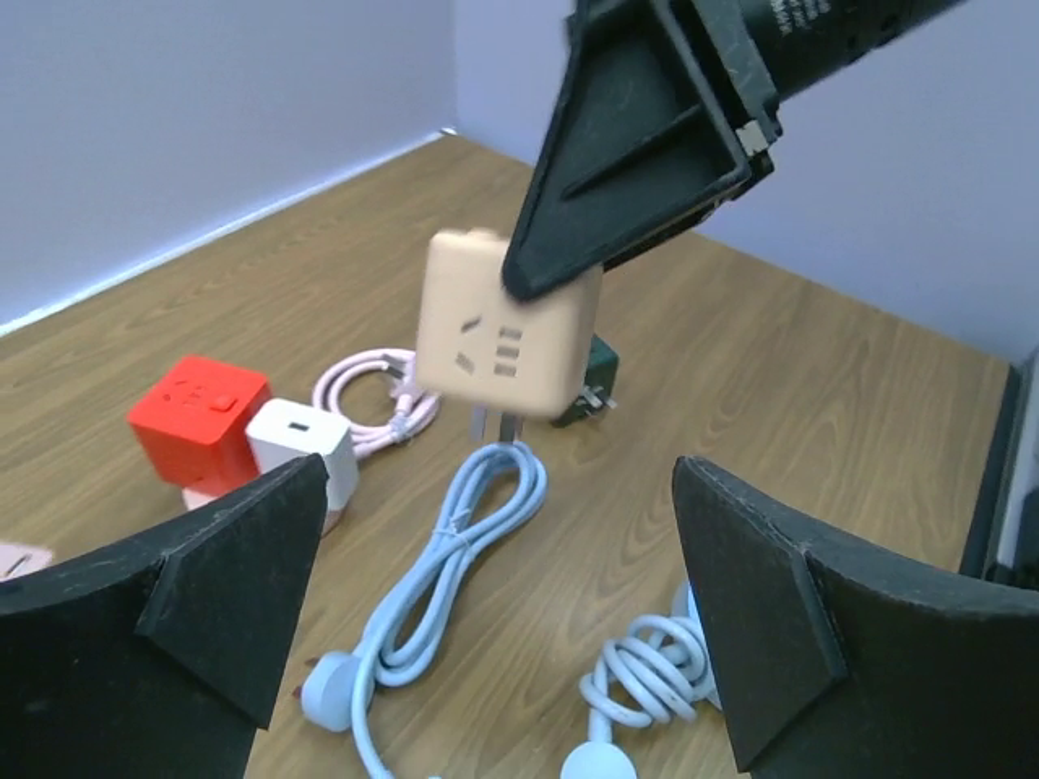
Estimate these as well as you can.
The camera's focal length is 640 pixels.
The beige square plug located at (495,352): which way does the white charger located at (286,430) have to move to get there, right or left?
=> Right
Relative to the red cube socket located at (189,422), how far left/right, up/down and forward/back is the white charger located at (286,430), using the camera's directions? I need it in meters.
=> Right: 0.054 metres, down: 0.005 metres and forward: 0.005 metres
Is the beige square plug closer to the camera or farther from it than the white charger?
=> Closer
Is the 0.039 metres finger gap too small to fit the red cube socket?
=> Yes
